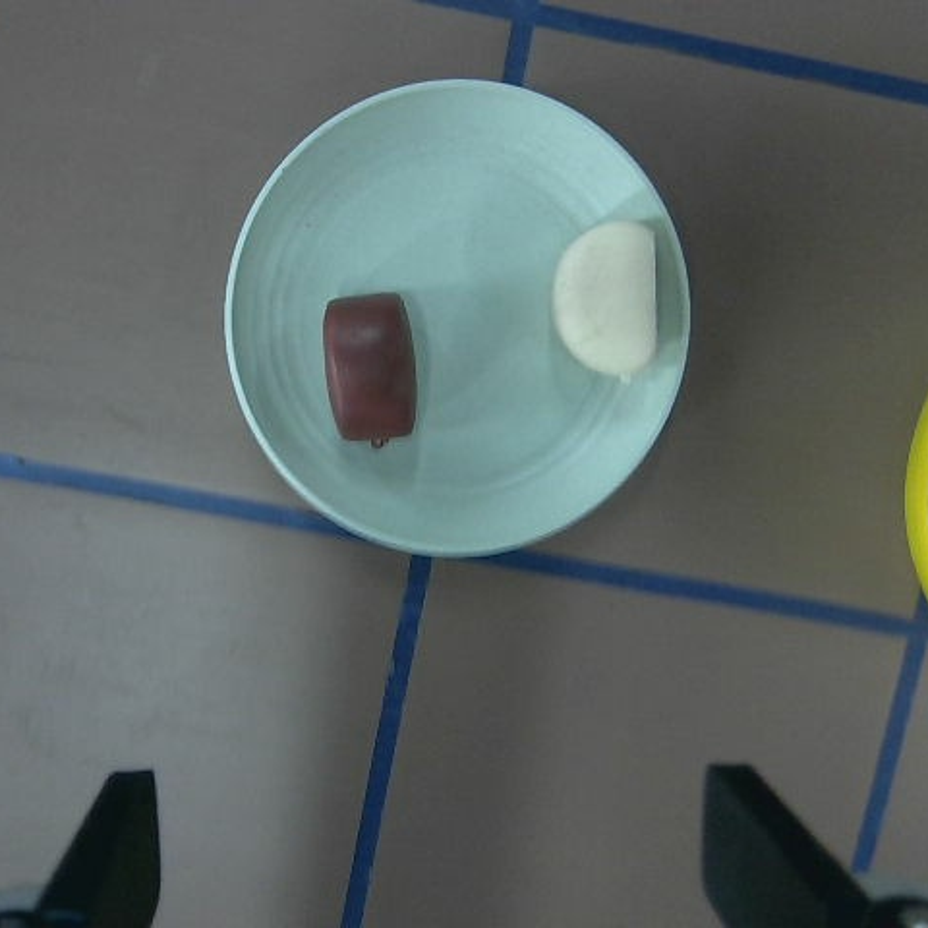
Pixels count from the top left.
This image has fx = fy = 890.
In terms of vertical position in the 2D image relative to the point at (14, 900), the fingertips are further up.
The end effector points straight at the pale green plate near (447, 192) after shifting 3.0 cm to the right and 15.6 cm up.
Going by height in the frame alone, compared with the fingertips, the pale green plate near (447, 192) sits higher.
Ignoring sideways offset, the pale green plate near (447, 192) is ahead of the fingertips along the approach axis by 26.6 cm.
